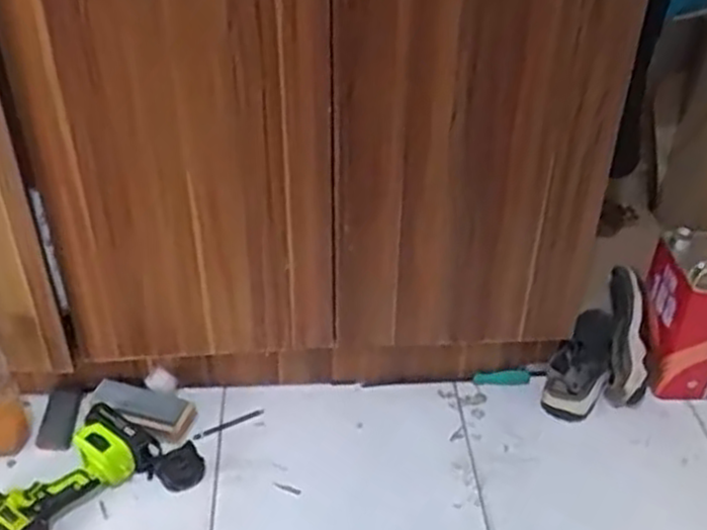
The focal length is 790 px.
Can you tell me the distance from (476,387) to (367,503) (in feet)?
0.952

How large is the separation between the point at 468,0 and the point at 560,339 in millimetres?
611

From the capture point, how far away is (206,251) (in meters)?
1.156

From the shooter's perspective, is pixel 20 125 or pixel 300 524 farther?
pixel 300 524

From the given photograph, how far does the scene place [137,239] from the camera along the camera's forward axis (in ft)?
3.692

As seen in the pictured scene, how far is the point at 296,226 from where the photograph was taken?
1140 millimetres

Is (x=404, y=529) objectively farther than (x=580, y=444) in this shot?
No

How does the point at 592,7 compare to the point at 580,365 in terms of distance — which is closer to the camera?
the point at 592,7

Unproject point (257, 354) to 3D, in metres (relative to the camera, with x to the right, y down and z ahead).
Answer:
(-0.154, 0.143, 1.271)

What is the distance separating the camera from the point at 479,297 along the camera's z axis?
1.233 m

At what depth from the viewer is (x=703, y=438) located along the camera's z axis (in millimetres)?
1250

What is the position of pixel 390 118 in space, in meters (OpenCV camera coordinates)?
(0.049, -0.193, 1.043)

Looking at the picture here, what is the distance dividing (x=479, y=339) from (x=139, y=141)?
0.608m

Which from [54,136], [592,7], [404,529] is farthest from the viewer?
[404,529]

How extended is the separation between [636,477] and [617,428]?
0.295 feet

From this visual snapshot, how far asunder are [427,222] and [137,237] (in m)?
0.411

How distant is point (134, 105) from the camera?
1.006m

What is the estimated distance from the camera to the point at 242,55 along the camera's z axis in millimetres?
977

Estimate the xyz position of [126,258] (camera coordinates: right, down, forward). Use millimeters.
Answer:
(-323, -9, 1139)

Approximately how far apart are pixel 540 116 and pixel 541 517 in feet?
1.875

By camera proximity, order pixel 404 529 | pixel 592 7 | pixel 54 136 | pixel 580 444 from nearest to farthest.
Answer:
pixel 592 7 < pixel 54 136 < pixel 404 529 < pixel 580 444

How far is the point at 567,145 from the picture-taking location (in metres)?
1.064

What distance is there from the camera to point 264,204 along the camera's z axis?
112.0cm
